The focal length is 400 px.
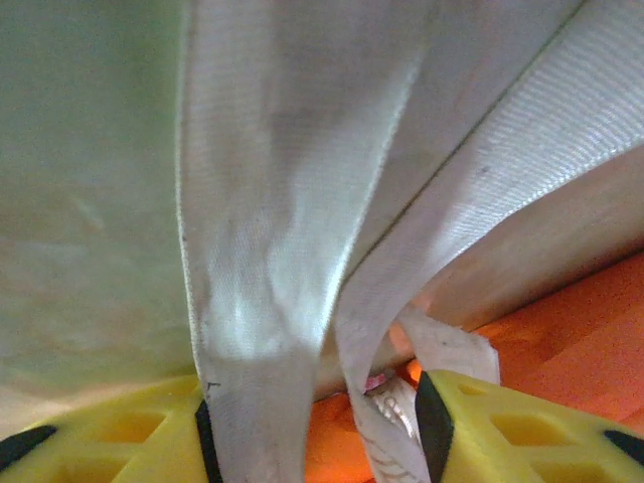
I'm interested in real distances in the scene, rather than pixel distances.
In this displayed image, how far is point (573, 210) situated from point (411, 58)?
0.282 ft

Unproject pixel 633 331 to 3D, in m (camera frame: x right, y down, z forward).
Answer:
(0.123, 0.036, 0.155)

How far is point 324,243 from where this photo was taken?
0.06m

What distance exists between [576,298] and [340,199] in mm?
170

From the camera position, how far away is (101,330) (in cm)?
5.8

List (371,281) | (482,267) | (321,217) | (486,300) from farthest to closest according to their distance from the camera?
1. (486,300)
2. (482,267)
3. (371,281)
4. (321,217)

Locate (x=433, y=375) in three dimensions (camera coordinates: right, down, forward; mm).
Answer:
(24, 29, 85)

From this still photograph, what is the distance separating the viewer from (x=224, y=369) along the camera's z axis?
7.1 cm

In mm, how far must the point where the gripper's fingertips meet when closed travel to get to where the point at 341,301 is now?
24

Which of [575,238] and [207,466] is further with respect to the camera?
[575,238]

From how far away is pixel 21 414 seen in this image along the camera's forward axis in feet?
0.22

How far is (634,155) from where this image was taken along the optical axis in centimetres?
9.2

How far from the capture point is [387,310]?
0.09m

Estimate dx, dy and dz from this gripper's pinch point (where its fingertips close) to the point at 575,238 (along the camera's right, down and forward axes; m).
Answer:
(0.083, -0.031, 0.034)

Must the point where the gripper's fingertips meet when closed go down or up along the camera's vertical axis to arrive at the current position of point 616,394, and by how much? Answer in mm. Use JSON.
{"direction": "down", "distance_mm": 26}

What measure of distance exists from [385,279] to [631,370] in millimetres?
128

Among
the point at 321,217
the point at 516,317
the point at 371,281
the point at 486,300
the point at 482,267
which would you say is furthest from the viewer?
the point at 516,317

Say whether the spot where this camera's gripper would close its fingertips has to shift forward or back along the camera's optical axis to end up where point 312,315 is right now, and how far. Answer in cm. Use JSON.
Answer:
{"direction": "back", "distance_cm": 2.4}

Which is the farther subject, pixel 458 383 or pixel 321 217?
pixel 458 383

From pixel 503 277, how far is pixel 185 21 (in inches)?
4.93

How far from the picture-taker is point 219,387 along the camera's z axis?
0.238 feet

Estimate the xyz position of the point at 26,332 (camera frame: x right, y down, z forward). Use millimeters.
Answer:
(-39, 12, 51)

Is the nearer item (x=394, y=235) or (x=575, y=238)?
(x=394, y=235)

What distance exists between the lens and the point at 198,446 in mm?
70

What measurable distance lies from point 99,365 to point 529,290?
0.16m

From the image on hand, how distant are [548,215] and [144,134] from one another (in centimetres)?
9.8

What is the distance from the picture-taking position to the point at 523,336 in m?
0.17
